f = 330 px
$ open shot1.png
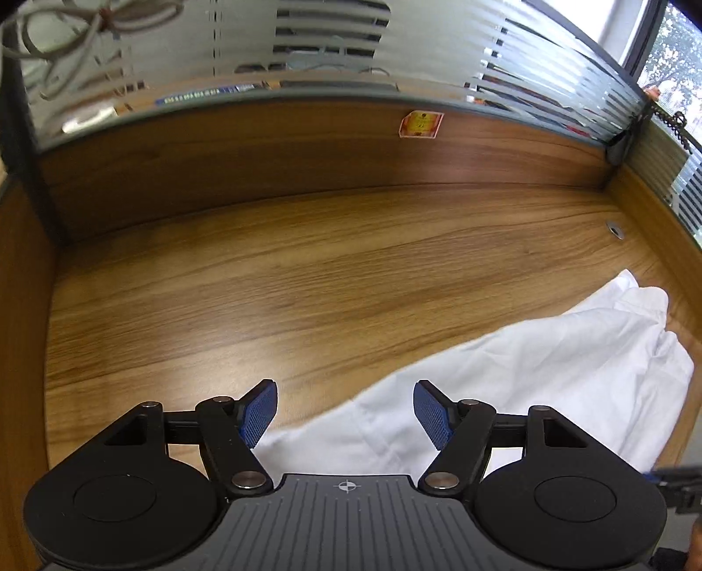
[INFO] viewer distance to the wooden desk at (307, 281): 32 cm
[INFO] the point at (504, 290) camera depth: 37 cm
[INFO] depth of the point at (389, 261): 36 cm
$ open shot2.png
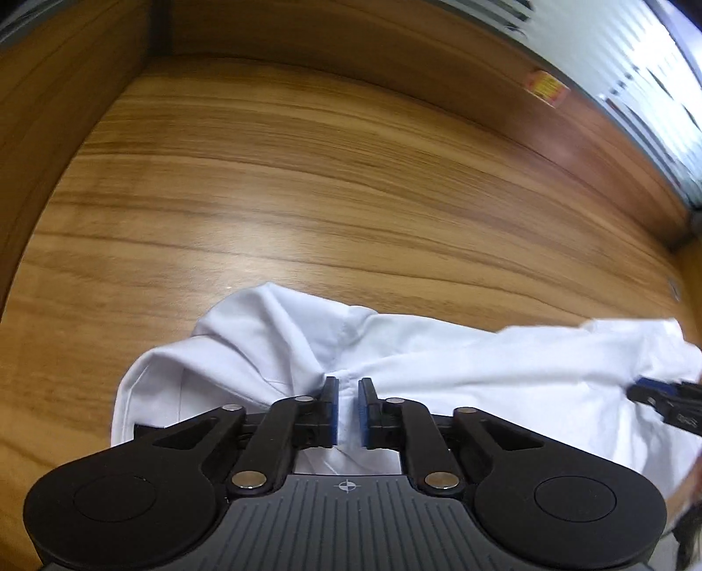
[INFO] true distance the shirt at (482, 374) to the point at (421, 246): 11 cm
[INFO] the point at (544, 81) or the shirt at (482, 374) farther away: the point at (544, 81)
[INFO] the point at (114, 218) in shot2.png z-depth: 17 cm
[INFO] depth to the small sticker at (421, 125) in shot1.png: 38 cm
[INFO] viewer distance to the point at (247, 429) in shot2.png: 9 cm
